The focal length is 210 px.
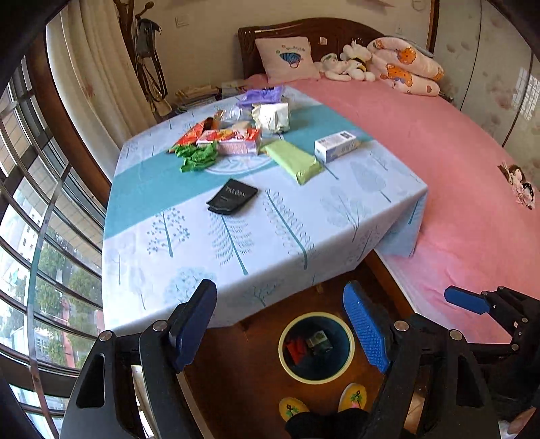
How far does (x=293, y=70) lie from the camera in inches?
39.83

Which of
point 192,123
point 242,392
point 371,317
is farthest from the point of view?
point 242,392

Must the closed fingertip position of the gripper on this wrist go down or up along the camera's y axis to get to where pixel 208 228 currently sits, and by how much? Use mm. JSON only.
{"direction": "up", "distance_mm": 36}

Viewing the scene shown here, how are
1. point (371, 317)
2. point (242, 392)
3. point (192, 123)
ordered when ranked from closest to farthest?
1. point (371, 317)
2. point (192, 123)
3. point (242, 392)

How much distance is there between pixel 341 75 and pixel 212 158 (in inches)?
50.97

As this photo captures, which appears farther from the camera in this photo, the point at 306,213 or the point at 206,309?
the point at 306,213

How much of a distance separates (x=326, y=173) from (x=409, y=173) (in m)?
0.189

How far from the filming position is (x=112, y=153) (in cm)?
56.0

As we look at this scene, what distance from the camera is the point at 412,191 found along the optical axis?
1.114 feet

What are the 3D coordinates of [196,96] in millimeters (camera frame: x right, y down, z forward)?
(-489, -789, 973)

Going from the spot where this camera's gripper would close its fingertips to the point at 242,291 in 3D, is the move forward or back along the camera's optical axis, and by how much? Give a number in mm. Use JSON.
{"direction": "forward", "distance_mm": 155}

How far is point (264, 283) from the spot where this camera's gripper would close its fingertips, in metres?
0.174

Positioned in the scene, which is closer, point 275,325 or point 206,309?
point 206,309

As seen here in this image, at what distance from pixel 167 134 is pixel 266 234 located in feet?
1.607

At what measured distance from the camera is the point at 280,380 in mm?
679

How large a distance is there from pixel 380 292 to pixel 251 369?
668 mm

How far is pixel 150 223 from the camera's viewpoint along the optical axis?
333 millimetres

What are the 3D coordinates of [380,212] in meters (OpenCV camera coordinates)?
(0.170, -0.028, 0.317)

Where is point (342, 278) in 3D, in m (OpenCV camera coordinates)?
(0.297, 0.224, 0.910)

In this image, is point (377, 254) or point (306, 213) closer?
point (306, 213)

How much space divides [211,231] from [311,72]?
1.318 metres

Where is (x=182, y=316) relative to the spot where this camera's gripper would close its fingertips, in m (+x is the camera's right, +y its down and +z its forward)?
(-0.042, 0.004, -0.052)

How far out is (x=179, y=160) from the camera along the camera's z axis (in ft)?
1.420

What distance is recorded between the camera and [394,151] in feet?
2.060

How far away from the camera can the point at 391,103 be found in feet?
2.968

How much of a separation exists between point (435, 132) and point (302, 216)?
1.000 metres

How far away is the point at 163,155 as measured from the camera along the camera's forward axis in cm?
45.6
